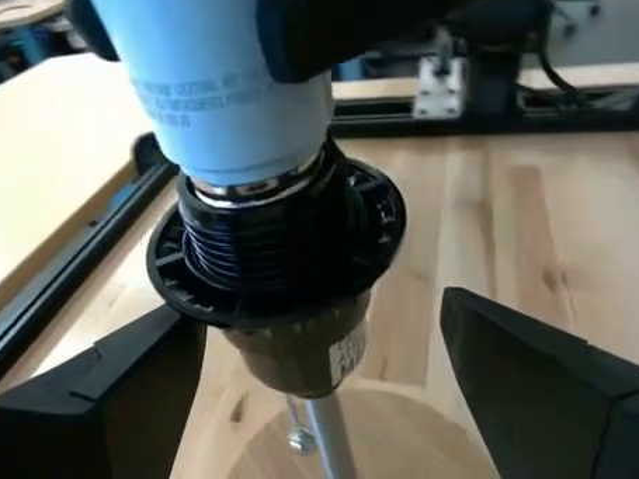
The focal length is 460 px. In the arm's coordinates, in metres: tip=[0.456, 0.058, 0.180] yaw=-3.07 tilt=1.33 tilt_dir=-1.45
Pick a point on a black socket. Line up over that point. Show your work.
Black socket: pixel (275, 260)
Spot straight below the gripper: below the picture
Offset right in the picture ≈ -0.006 m
Offset up in the picture ≈ -0.017 m, after correcting for the viewing angle (in raw pixels, the point is above the landing spot)
Picture right, in the arm's axes = (cos(yaw), sin(yaw)) = (cos(-3.07), sin(-3.07)) = (-0.997, -0.072)
Picture up, in the arm's axes = (-sin(yaw), cos(yaw)) = (0.072, -0.997)
Move = offset right × picture right + offset up × picture up = -0.006 × (-0.997, -0.072) + (-0.017) × (0.072, -0.997) = (0.005, 0.017) m
New position = tip + move = (0.456, 0.058) + (0.005, 0.017) = (0.461, 0.075) m
Length of the move = √(0.005² + 0.017²) = 0.018 m
Lined up before the move (within 0.02 m)? 0.018 < 0.02, so yes
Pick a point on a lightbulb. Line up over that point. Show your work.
Lightbulb: pixel (211, 70)
Spot straight below the gripper: below the picture
Offset right in the picture ≈ -0.007 m
Offset up in the picture ≈ -0.018 m, after correcting for the viewing angle (in raw pixels, the point is above the landing spot)
Picture right, in the arm's axes = (cos(yaw), sin(yaw)) = (cos(-3.07), sin(-3.07)) = (-0.997, -0.072)
Picture up, in the arm's axes = (-sin(yaw), cos(yaw)) = (0.072, -0.997)
Move = offset right × picture right + offset up × picture up = -0.007 × (-0.997, -0.072) + (-0.018) × (0.072, -0.997) = (0.006, 0.018) m
New position = tip + move = (0.456, 0.058) + (0.006, 0.018) = (0.462, 0.076) m
Length of the move = √(0.006² + 0.018²) = 0.019 m
Lined up before the move (within 0.02 m)? 0.019 < 0.02, so yes
